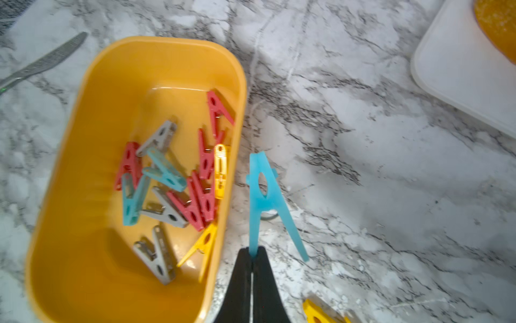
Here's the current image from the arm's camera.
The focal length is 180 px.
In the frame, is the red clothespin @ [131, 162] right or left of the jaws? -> left
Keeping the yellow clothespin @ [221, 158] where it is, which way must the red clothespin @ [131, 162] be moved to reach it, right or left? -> right
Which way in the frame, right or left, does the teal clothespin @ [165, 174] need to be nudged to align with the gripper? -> right
